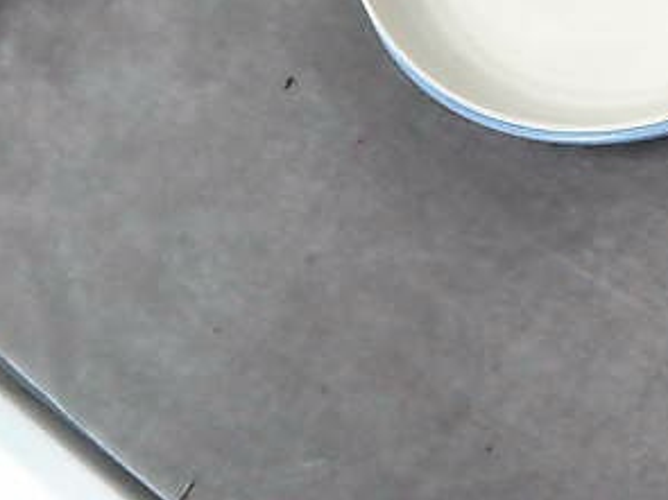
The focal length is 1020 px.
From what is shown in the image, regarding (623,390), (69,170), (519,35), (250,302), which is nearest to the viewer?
(623,390)

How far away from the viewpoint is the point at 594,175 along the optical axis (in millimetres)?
333

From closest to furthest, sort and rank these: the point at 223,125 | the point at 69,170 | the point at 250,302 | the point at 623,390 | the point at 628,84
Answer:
the point at 623,390 → the point at 628,84 → the point at 250,302 → the point at 223,125 → the point at 69,170

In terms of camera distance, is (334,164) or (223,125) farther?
(223,125)

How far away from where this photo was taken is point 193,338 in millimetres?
391

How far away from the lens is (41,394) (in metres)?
0.417

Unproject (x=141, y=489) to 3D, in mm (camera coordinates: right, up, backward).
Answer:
(-69, -88, -383)

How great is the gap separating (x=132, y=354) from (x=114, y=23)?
0.487 feet

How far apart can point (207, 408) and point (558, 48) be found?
0.585 feet

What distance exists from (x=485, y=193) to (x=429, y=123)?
3.8 cm

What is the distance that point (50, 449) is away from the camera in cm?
40.4

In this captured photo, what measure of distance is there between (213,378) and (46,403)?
0.259ft

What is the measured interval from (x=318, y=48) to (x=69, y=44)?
124mm

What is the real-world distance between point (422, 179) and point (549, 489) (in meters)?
0.121

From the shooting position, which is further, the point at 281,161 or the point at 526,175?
the point at 281,161

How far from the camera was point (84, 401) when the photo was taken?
406 millimetres

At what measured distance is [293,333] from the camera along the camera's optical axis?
1.216 ft

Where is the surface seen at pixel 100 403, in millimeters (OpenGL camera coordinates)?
(-86, -59, -402)

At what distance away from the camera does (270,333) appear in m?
0.375

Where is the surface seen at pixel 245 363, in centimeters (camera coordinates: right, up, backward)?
(-3.1, -4.1, -37.6)

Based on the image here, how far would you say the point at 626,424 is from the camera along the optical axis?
0.988 ft

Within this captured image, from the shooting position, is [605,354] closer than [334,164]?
Yes

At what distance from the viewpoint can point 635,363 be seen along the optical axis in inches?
12.03
